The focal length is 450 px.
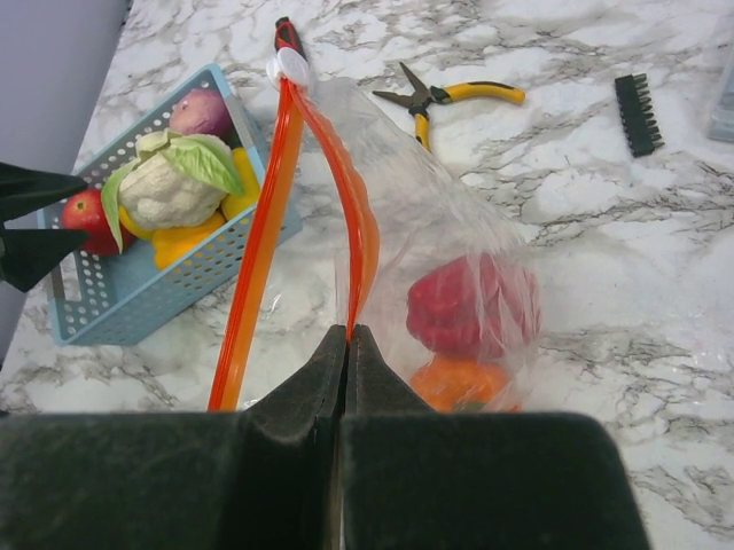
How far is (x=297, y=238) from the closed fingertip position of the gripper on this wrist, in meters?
0.354

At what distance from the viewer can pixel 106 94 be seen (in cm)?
71.4

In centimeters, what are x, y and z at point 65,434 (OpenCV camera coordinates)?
(-2.4, 1.2, 3.5)

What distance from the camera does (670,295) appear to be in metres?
0.340

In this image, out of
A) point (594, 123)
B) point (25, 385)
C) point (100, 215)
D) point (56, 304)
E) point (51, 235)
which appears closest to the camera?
point (594, 123)

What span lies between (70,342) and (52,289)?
76 millimetres

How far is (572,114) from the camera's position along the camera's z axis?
408mm

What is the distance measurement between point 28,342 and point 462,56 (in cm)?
68.0

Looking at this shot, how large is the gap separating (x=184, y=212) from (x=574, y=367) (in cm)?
36.3

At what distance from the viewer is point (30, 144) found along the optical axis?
689 millimetres

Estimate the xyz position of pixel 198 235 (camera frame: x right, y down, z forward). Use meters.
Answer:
(-0.173, -0.042, 0.454)

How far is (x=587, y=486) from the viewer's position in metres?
0.032

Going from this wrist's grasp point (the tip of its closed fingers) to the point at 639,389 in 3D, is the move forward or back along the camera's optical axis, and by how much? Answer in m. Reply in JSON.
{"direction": "forward", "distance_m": 0.183}

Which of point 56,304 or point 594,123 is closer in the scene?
point 594,123

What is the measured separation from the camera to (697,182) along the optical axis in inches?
13.89

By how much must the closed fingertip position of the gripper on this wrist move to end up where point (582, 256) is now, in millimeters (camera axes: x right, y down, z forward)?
(182, -37, 223)

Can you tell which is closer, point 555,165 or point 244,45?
point 555,165

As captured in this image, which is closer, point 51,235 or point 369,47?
point 51,235

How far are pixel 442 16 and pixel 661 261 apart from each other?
0.346 meters

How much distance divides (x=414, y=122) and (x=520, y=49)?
12.4 cm

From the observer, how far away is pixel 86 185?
1.353 feet

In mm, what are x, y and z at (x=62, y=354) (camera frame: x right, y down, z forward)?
(-408, 102, 590)

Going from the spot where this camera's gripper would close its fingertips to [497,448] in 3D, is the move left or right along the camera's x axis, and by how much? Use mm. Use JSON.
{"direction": "right", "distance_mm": 16}

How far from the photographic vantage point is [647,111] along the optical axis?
380mm

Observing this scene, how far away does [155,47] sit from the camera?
0.695 metres

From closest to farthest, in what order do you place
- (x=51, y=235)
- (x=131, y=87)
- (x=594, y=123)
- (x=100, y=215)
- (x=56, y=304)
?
(x=594, y=123)
(x=51, y=235)
(x=56, y=304)
(x=100, y=215)
(x=131, y=87)

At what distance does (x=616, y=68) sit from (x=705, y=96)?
0.076 meters
